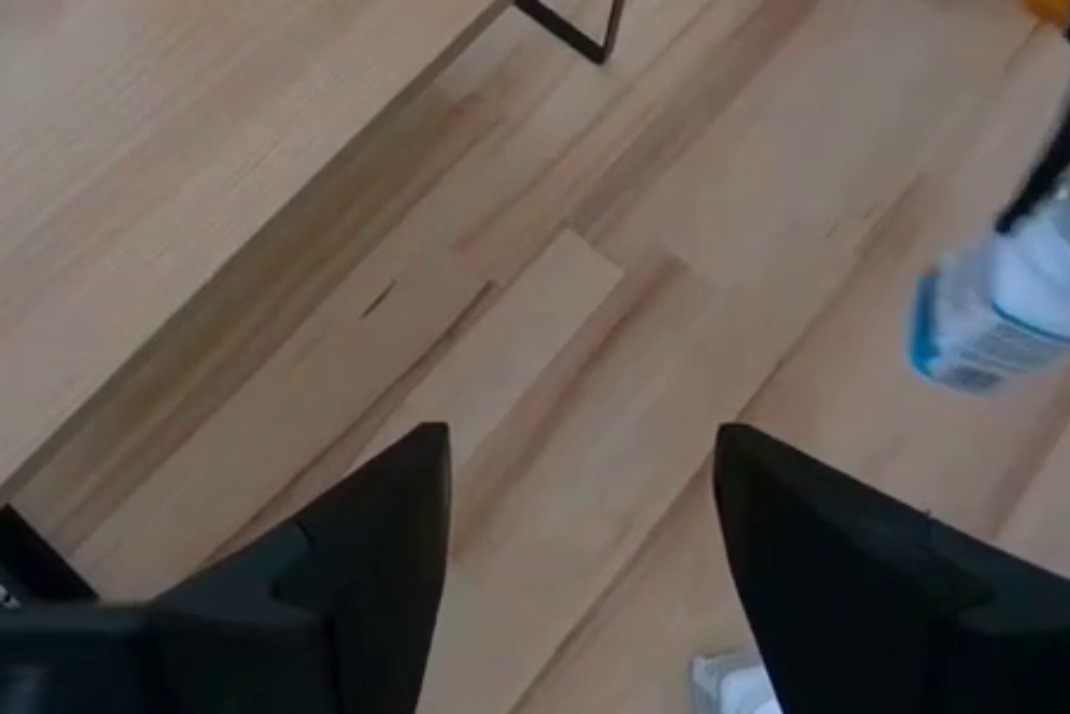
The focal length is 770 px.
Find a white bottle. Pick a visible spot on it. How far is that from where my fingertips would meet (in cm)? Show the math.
Where the fingertips would meet: at (594, 463), depth ~ 11.0 cm
White bottle: at (1009, 302), depth ~ 25.8 cm
Forward = object depth - fingertip depth = 25.8 - 11.0 = 14.8 cm
Right of the fingertips ~ 15.5 cm
Down from the fingertips ~ -2.8 cm
Distance = sqrt(forward**2 + right**2 + down**2) = sqrt(14.8**2 + 15.5**2 + (-2.8)**2) = 21.6 cm
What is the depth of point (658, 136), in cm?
44.2
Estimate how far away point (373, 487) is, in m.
0.082
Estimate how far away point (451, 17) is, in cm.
28.8
